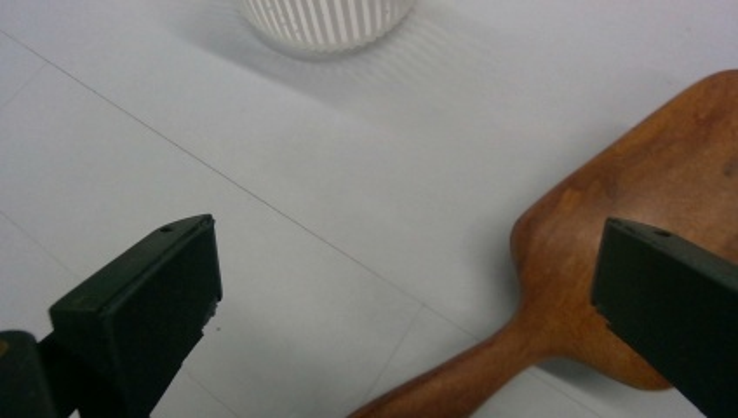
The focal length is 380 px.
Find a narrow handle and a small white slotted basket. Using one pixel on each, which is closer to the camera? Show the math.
Narrow handle: at (446, 392), depth ≈ 15.3 cm
Small white slotted basket: at (310, 25), depth ≈ 21.1 cm
Compare the depths: 15.3 < 21.1
Closer: narrow handle
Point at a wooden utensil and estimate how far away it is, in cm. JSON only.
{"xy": [660, 180], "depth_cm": 14.4}
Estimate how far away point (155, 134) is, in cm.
23.5
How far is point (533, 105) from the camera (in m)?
0.211
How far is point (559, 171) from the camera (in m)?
0.198
